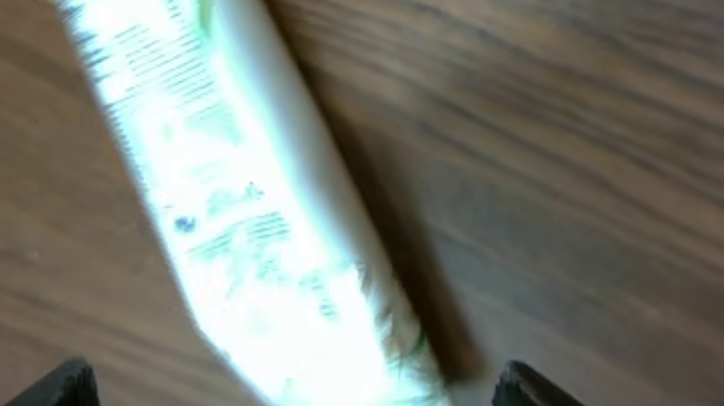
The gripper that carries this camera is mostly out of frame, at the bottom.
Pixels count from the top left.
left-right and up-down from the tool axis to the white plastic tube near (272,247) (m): left by 0.006; down by 0.030
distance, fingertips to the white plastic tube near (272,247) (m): 0.092
